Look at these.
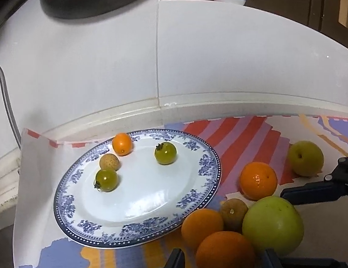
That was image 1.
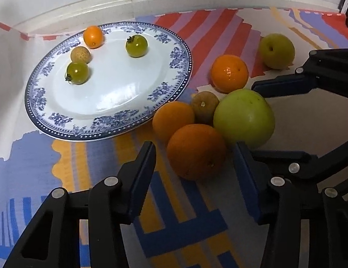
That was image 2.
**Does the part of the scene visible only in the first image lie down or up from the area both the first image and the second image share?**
up

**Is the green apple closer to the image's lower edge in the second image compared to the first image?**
no

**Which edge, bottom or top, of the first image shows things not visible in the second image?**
top

